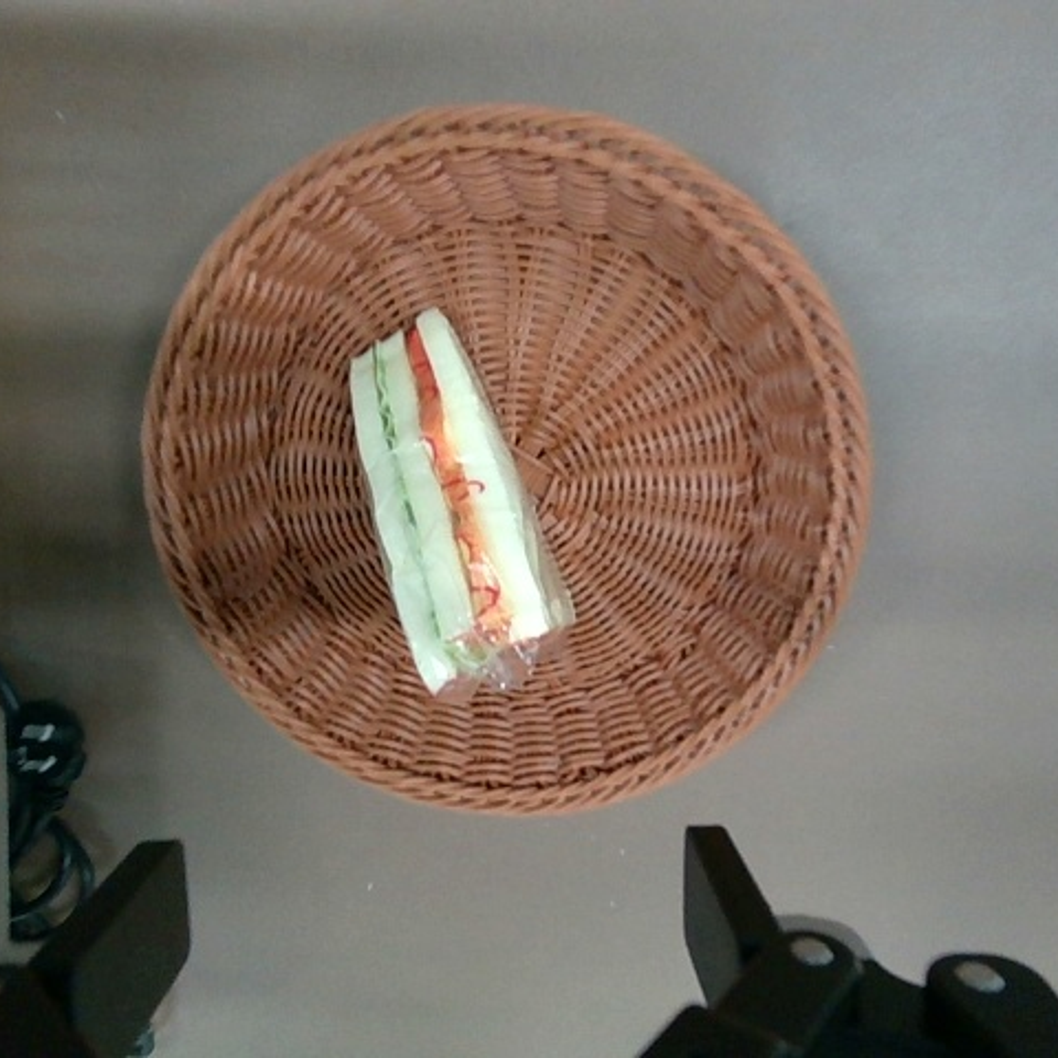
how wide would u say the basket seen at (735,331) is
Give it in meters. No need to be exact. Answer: 0.29 m.
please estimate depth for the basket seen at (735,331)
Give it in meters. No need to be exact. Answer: 0.36 m.
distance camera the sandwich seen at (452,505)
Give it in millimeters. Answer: 303 mm.
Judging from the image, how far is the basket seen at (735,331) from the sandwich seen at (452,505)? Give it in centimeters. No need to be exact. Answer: 14 cm.
